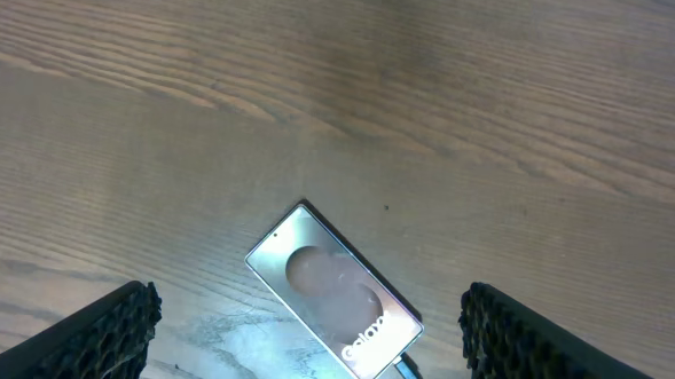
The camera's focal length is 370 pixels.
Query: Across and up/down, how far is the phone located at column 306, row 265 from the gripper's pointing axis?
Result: 4 millimeters left; 159 millimeters down
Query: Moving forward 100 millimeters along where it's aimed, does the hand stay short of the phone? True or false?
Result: true
